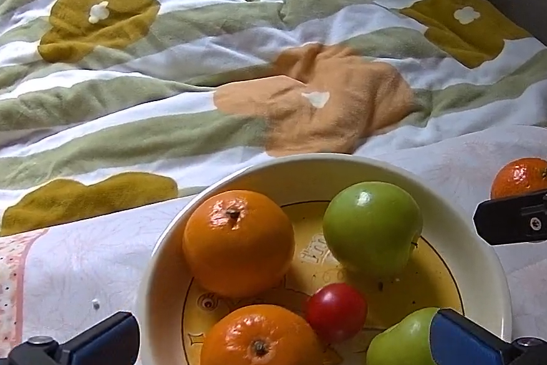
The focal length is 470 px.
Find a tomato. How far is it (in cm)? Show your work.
Pixel: (335, 313)
Edge pixels: (321, 288), (354, 336)
Size in the image = sqrt((354 - 321)^2 + (336 - 288)^2) = 58 px
Real size: about 3.1 cm
Depth = focal length * real size / size in the image = 470 * 3.1 / 58 = 25.1 cm
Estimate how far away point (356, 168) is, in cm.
29.3
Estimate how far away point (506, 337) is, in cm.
21.5
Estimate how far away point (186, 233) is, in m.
0.25
